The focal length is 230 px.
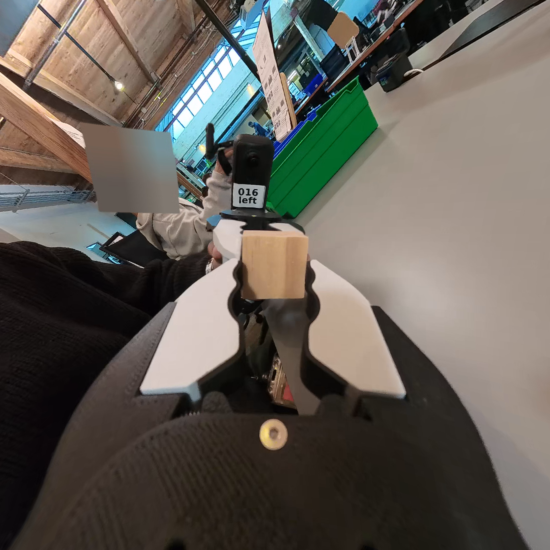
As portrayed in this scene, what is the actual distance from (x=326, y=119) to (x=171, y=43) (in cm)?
623.1

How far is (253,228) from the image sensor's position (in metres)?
0.258

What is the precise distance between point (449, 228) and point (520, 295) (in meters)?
0.084

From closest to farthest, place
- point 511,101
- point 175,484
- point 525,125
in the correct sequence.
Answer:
point 175,484 → point 525,125 → point 511,101

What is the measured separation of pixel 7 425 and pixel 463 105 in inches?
22.54

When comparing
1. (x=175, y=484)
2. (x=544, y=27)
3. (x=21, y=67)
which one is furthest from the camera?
(x=21, y=67)

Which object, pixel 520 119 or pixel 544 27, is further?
pixel 544 27

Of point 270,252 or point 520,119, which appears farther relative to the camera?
point 520,119

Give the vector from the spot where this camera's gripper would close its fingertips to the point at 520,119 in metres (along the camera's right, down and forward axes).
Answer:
(0.231, -0.139, 0.071)

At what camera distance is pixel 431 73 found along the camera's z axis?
465mm

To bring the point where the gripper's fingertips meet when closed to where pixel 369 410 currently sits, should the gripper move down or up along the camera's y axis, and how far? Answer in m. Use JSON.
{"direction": "down", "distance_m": 0.042}

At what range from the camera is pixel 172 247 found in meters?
1.158

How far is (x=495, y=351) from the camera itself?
12.6cm

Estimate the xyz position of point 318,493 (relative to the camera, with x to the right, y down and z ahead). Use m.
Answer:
(0.008, 0.040, 0.042)

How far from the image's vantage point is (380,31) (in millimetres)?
1961

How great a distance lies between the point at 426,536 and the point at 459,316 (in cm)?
14.8

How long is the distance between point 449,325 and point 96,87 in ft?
19.108

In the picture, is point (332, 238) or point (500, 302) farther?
point (332, 238)

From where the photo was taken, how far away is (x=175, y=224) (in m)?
1.073

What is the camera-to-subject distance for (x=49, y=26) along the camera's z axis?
2.657m

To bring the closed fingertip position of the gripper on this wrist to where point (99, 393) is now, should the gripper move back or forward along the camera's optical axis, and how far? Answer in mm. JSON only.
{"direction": "back", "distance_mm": 84}

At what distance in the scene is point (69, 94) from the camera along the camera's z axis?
329.7cm

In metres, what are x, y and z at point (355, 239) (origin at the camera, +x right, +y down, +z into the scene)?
(0.103, -0.046, 0.296)

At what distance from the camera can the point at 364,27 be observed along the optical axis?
6.914 ft

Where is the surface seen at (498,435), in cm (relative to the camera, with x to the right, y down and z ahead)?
(10.3, 7.4, 10.7)

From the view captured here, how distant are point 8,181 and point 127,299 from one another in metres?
5.175

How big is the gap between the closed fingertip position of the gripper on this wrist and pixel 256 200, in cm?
17.1
